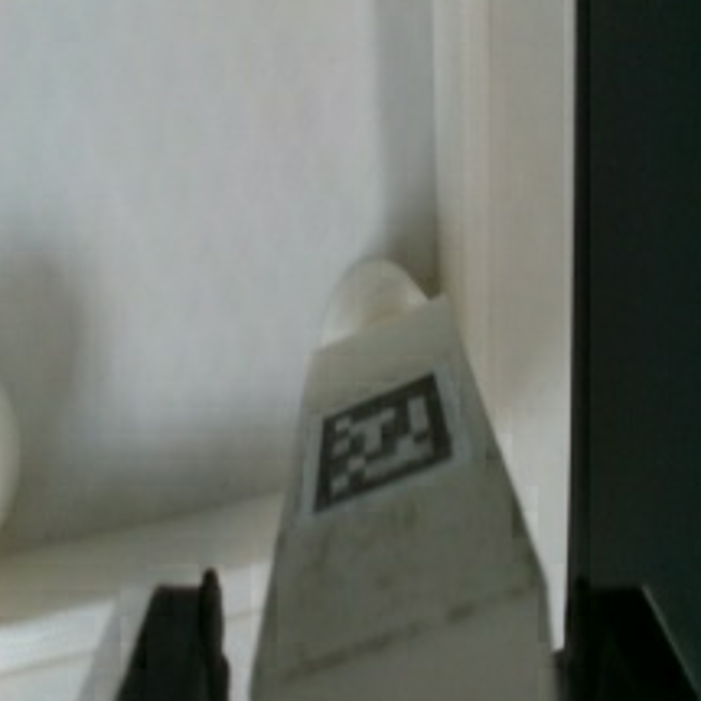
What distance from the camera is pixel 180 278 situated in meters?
0.142

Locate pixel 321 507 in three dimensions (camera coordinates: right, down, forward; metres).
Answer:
(-0.004, 0.013, 0.076)

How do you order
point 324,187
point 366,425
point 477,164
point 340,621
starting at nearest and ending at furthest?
1. point 340,621
2. point 366,425
3. point 477,164
4. point 324,187

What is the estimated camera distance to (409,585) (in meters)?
0.062

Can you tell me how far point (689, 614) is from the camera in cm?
17.8

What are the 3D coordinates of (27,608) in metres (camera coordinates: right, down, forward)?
(-0.079, 0.036, 0.129)

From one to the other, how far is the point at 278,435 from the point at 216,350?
22 mm

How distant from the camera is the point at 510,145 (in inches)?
4.79

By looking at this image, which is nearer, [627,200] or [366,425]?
[366,425]

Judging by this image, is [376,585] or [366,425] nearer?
[376,585]

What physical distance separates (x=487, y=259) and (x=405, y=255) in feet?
0.094

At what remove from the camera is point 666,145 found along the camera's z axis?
0.154m

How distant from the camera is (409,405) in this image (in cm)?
8.7

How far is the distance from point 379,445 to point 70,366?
0.328 feet

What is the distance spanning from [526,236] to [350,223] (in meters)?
0.047

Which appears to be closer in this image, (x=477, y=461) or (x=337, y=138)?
(x=477, y=461)

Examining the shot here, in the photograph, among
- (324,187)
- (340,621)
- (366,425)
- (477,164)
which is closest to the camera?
(340,621)

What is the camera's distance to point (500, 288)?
0.126 m

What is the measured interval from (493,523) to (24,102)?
0.425 feet

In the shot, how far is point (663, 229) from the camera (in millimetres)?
158

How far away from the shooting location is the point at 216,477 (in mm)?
150

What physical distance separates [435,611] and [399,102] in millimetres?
100

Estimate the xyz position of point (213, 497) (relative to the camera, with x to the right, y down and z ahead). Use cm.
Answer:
(-4.0, 2.4, 15.1)
